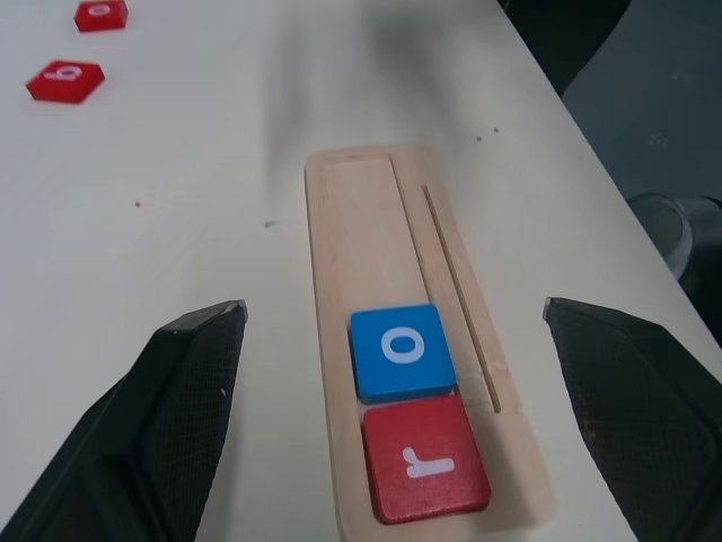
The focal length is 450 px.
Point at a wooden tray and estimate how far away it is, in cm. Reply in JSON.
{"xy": [387, 247], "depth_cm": 18.1}
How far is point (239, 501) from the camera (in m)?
0.128
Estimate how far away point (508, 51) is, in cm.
28.7
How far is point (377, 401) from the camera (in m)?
0.139
